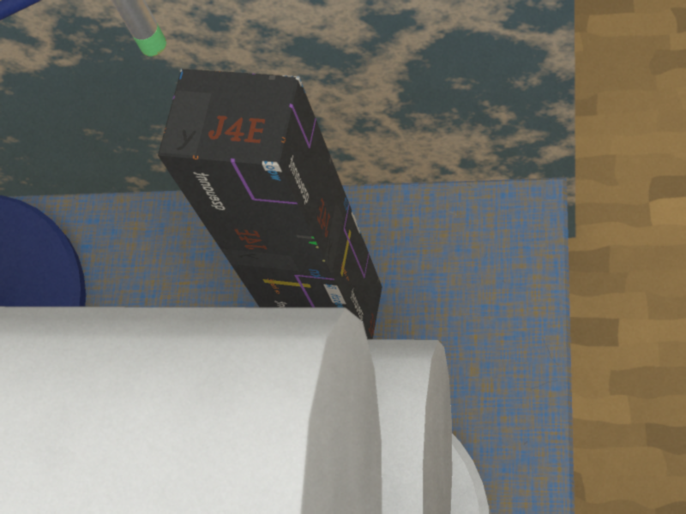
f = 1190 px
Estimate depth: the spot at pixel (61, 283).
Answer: 25.2 in
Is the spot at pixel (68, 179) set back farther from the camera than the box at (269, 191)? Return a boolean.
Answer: true
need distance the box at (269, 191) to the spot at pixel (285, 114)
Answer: 1.2 in
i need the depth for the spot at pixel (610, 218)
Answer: 54.5 in
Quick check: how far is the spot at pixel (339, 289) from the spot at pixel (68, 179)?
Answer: 33.2 in
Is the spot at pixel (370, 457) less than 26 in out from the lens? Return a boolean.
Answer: true
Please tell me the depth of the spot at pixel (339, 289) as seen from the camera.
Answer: 20.8 in
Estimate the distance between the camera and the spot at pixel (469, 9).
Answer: 38.7 in
